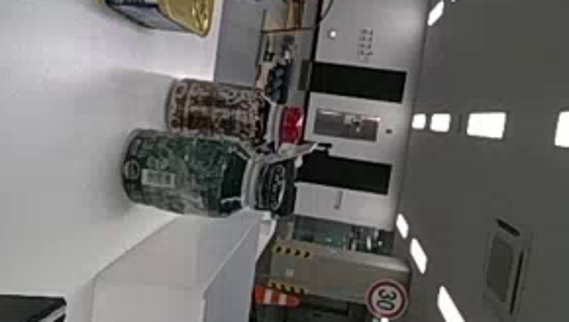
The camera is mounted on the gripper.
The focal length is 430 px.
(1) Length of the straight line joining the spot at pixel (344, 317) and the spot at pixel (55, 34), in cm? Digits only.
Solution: 1031.9
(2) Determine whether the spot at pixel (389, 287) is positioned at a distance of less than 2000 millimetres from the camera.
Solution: No.
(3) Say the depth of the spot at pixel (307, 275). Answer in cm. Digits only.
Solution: 768.1
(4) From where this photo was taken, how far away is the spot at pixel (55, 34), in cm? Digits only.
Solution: 24.0
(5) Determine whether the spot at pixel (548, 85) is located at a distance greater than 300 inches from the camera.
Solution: No.
